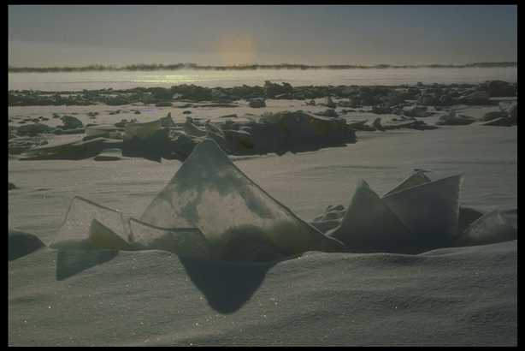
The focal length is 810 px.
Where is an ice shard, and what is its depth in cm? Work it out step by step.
Pixel: (229, 208)
Edges: (168, 184), (342, 249)
Apparent size = √((342 − 168)² + (249 − 184)²) = 186 px
True size ≈ 85.0 cm
Depth = focal length × true size ÷ apparent size = 810 × 85.0 ÷ 186 = 370.2 cm
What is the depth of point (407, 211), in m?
3.892
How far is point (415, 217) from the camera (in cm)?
387.3
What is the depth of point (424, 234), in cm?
381.2
